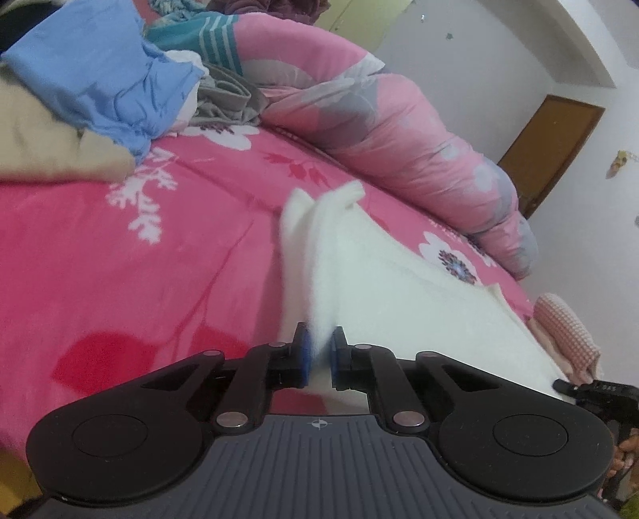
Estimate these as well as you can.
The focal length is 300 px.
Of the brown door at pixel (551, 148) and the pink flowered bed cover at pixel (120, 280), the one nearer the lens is the pink flowered bed cover.
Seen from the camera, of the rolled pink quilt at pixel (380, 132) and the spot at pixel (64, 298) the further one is the rolled pink quilt at pixel (380, 132).
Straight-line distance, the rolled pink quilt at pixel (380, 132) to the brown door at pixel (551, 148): 223.9 centimetres.
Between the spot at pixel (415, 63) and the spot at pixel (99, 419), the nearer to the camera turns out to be the spot at pixel (99, 419).
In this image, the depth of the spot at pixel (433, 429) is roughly 5.7 centimetres.
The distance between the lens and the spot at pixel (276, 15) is 69.5 centimetres.
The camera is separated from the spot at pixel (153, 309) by 15.4 centimetres.
